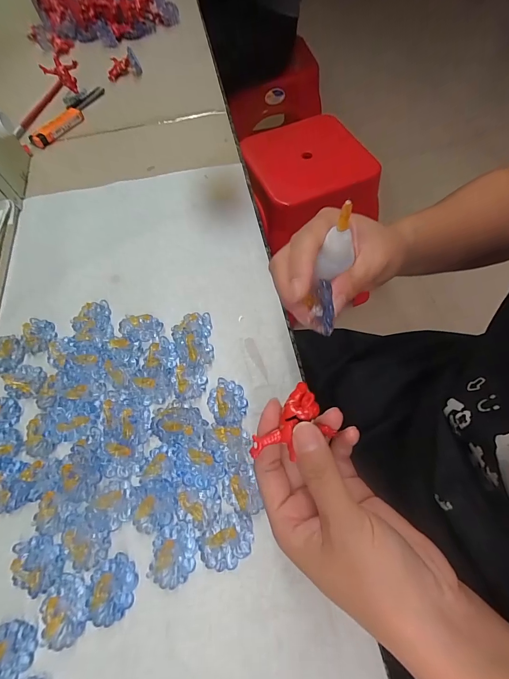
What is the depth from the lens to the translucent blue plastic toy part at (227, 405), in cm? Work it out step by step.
Opposite edges: (221, 378), (221, 426)
Actual size parallel to the image plane ≈ 3.9 cm
Size in pixels = 426 − 378 = 48 px
Focal length ≈ 330 px
Depth = focal length × actual size / size in pixels = 330 × 3.9 / 48 = 26.8 cm
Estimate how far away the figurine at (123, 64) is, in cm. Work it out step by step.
Opposite edges: (107, 78), (139, 63)
Actual size parallel to the image plane ≈ 5.6 cm
Size in pixels = √((139 − 107)² + (78 − 63)²) = 35 px
Depth = focal length × actual size / size in pixels = 330 × 5.6 / 35 = 52.8 cm
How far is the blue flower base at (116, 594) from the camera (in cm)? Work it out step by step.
Opposite edges: (119, 552), (106, 627)
Actual size parallel to the image plane ≈ 4.9 cm
Size in pixels = √((119 − 106)² + (627 − 552)²) = 76 px
Depth = focal length × actual size / size in pixels = 330 × 4.9 / 76 = 21.3 cm
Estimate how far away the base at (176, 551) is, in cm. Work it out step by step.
Opposite edges: (176, 524), (176, 587)
Actual size parallel to the image plane ≈ 4.3 cm
Size in pixels = 587 − 524 = 63 px
Depth = focal length × actual size / size in pixels = 330 × 4.3 / 63 = 22.5 cm
